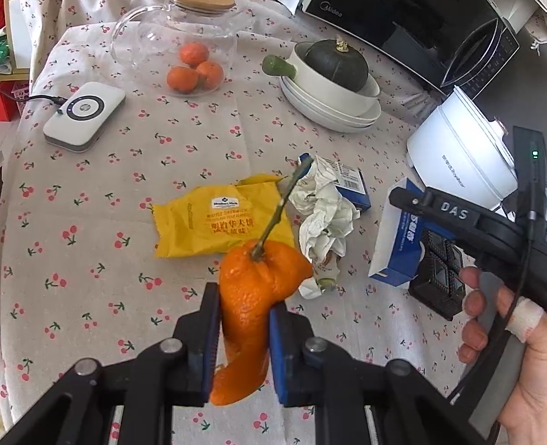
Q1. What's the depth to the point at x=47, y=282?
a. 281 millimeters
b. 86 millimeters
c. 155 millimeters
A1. c. 155 millimeters

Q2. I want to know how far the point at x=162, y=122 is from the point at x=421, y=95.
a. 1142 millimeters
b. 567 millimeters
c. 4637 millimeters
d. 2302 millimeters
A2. b. 567 millimeters

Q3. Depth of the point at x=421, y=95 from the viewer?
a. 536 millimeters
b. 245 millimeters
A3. a. 536 millimeters

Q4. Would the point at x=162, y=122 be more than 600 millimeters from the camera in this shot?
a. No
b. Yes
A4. a. No

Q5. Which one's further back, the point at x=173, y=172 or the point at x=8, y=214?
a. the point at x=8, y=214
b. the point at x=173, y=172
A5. b. the point at x=173, y=172

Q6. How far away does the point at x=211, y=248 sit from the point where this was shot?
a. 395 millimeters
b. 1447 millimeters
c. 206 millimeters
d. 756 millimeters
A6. c. 206 millimeters

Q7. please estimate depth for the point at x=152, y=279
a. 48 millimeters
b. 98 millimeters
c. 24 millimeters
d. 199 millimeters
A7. d. 199 millimeters

